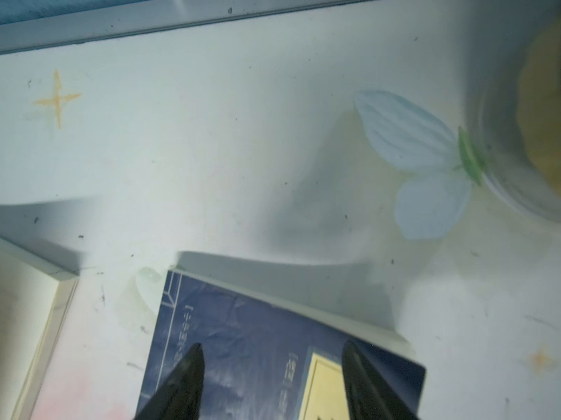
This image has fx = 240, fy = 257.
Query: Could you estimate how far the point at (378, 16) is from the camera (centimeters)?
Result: Somewhere near 14.7 centimeters.
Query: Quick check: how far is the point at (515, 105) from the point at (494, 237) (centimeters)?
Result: That's roughly 6.9 centimeters.
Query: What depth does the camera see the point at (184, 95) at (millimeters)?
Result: It's roughly 148 millimeters from the lens.
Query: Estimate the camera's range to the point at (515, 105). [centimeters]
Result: Estimated at 14.1 centimeters.
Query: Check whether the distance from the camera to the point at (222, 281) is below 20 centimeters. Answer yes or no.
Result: yes
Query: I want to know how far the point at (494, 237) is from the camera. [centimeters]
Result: The depth is 13.6 centimeters.
